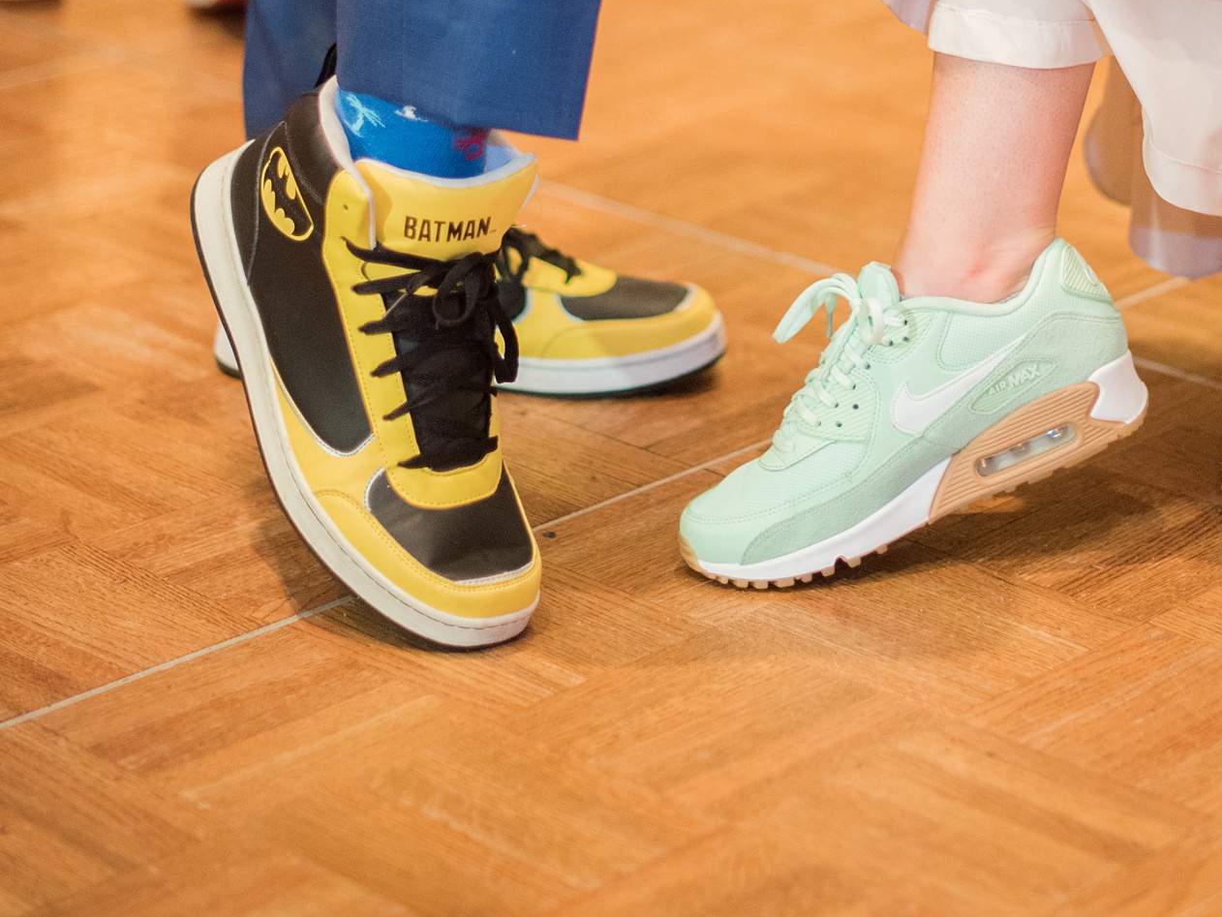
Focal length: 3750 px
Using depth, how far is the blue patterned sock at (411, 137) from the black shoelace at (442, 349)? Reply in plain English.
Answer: The blue patterned sock at (411, 137) and the black shoelace at (442, 349) sit about 100 mm from each other.
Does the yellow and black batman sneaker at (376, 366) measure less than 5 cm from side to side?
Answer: No
